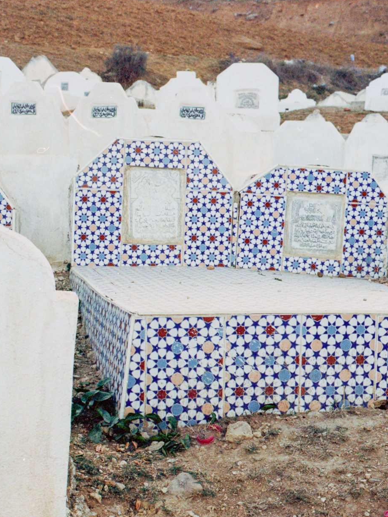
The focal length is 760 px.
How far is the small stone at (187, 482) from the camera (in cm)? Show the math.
Opposite edges: (166, 489), (203, 489)
Physical span: about 17.7 cm
Apparent span = 203 - 166 = 37 px
Depth = focal length * physical span / apparent span = 760 * 17.7 / 37 = 363.6 cm
